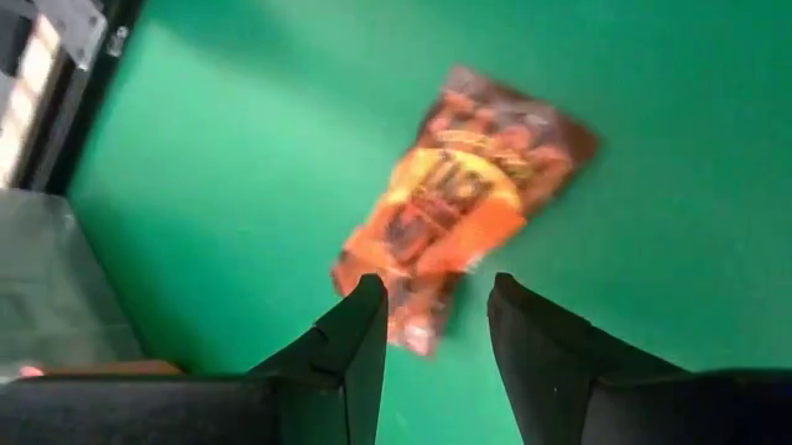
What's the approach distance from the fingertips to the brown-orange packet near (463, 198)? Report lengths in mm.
53 mm
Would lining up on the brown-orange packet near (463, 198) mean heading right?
Yes
